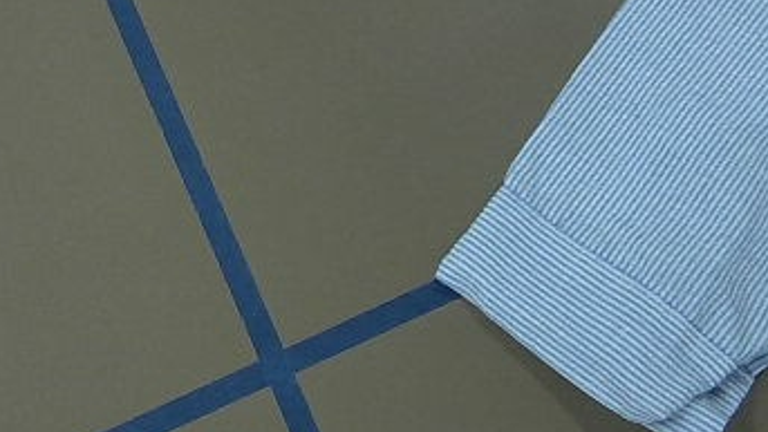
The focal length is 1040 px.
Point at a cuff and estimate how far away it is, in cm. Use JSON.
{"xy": [594, 323], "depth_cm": 38.0}
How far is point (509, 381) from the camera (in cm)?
38.5
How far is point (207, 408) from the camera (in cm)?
38.5
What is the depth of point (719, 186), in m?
0.392
